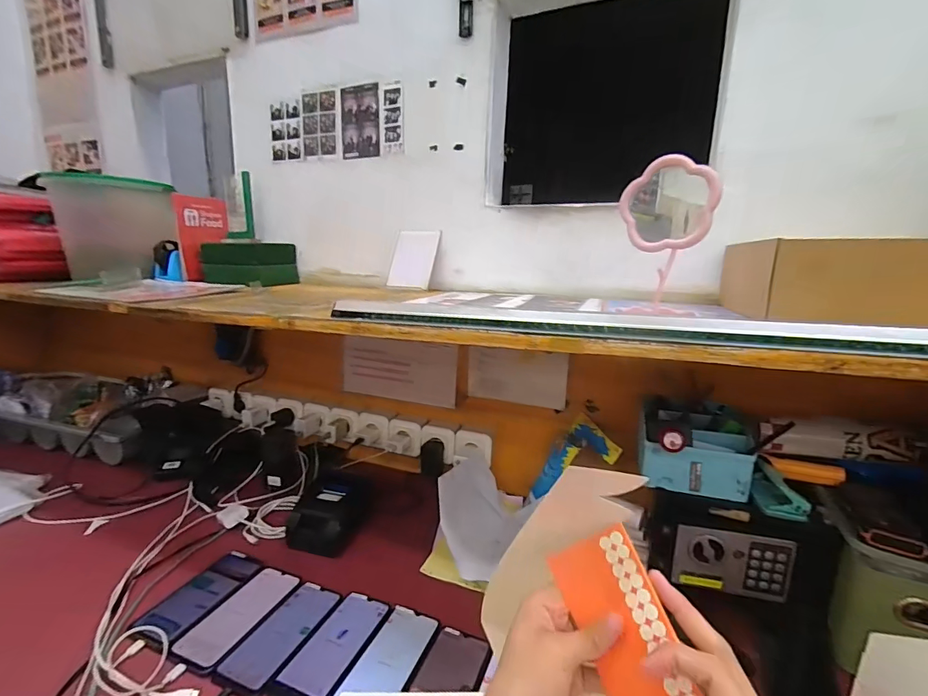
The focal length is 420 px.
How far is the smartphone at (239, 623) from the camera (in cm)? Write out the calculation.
Opposite edges: (186, 661), (288, 574)
Real size parallel to the image plane ≈ 18.7 cm
Apparent size = √((288 − 186)² + (661 − 574)²) = 134 px
Depth = focal length × real size / apparent size = 420 × 18.7 / 134 = 58.6 cm
